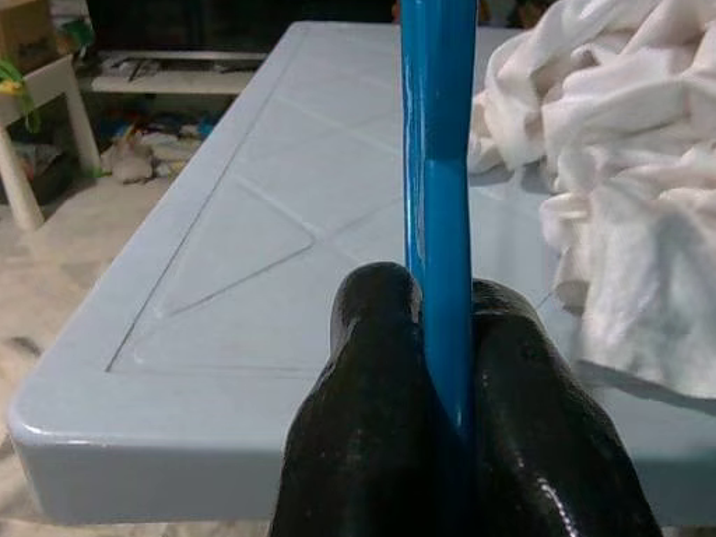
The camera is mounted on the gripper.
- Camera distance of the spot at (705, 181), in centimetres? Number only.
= 24.5
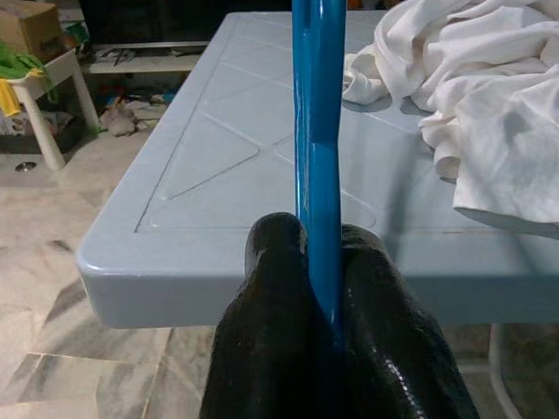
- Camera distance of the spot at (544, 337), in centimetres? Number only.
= 99.7
